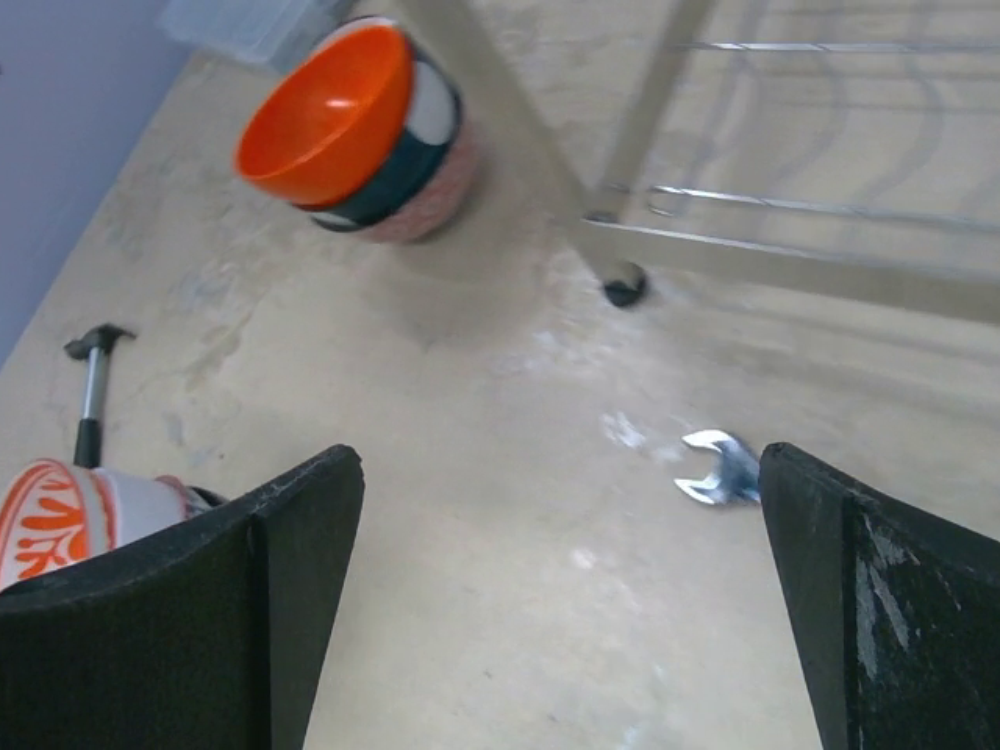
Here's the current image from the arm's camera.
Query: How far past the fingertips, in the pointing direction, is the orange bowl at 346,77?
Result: Roughly 295 mm
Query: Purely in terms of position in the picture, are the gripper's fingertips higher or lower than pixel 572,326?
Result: Lower
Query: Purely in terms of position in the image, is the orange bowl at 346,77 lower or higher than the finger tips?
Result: Higher
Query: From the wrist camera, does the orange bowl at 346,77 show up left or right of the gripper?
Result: Left
